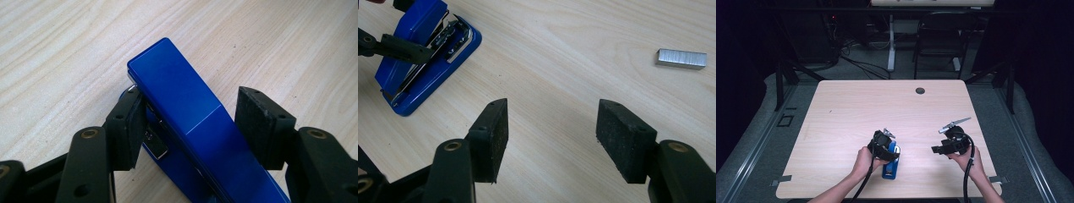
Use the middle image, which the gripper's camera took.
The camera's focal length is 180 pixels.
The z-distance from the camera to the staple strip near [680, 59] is 16 cm.
